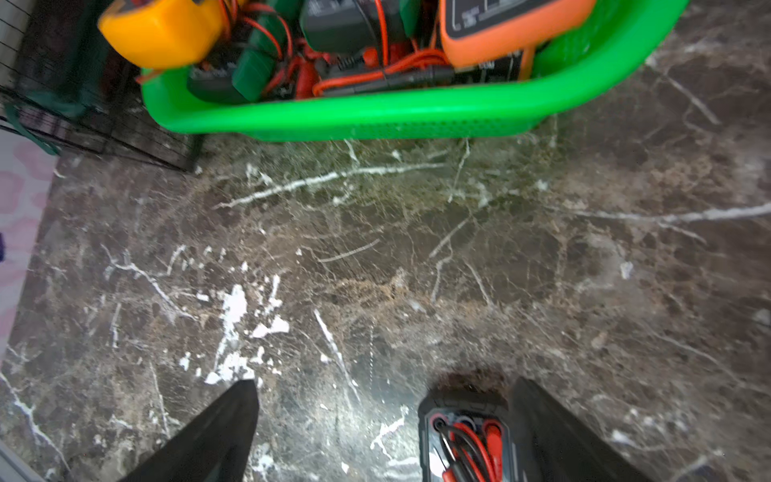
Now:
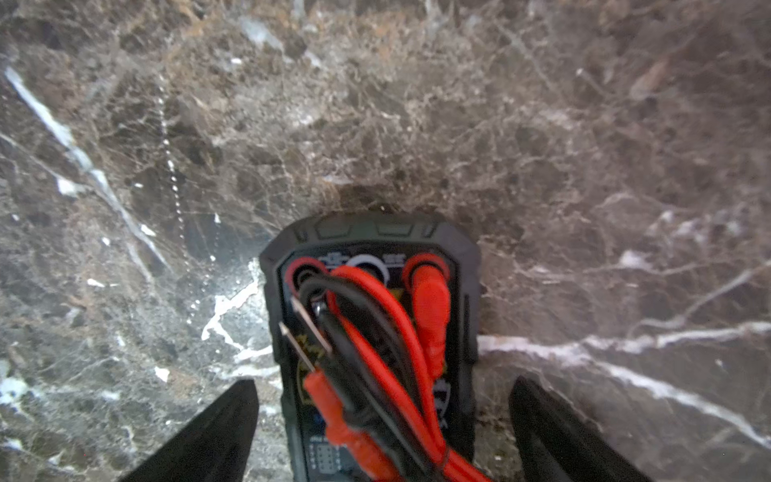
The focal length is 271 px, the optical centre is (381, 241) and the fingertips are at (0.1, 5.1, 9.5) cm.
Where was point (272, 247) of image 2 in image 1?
[423, 405]
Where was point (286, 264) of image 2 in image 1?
[430, 415]
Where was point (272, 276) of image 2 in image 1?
[423, 420]
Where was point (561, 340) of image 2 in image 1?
out of view
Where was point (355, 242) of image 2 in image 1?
[461, 410]
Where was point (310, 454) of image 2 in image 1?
out of view
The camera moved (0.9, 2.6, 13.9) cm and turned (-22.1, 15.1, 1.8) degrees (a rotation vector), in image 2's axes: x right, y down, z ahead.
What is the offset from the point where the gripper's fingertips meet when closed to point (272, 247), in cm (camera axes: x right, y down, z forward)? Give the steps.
Match in image 1: (423, 405)
Lens distortion: small
Without the rotation = (423, 405) rotated by (22.1, -15.1, -1.8) degrees = (352, 283)
Disparity in x = 352 − 272 = 80 px
Pixels from centre = 352 − 381 = -29 px
Depth = (focal length × move right − pixels from centre × move ahead) ÷ disparity = (271 × 0.9 − (-29) × 13.9) ÷ 80 = (243.9 − (-403.1)) ÷ 80 = 647 ÷ 80 = 8.1 cm
Right of the camera = (x − centre x) × depth ÷ focal length = (272 − 381) × 8.1 ÷ 271 = -3.3 cm
Down from the camera = (y − centre y) × depth ÷ focal length = (247 − 241) × 8.1 ÷ 271 = 0.2 cm
Offset = (right, down, depth) − fingertips = (-3.3, 0.2, 8.1) − (0.1, 5.1, 9.5) = (-3.4, -4.9, -1.4) cm
Would the fingertips close on that exact spot? no
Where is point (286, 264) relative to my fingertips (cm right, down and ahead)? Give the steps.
Match in image 1: (430, 415)
Lens distortion: small
Without the rotation = (430, 415) rotated by (22.1, -15.1, -1.8) degrees = (358, 290)
Disparity in x = 358 − 286 = 72 px
Pixels from centre = 358 − 381 = -23 px
Depth = (focal length × move right − pixels from centre × move ahead) ÷ disparity = (271 × 0.9 − (-23) × 13.9) ÷ 72 = (243.9 − (-319.7)) ÷ 72 = 563.6 ÷ 72 = 7.8 cm
Right of the camera = (x − centre x) × depth ÷ focal length = (286 − 381) × 7.8 ÷ 271 = -2.7 cm
Down from the camera = (y − centre y) × depth ÷ focal length = (264 − 241) × 7.8 ÷ 271 = 0.7 cm
Offset = (right, down, depth) − fingertips = (-2.7, 0.7, 7.8) − (0.1, 5.1, 9.5) = (-2.8, -4.4, -1.7) cm
Would the fingertips close on that exact spot? no
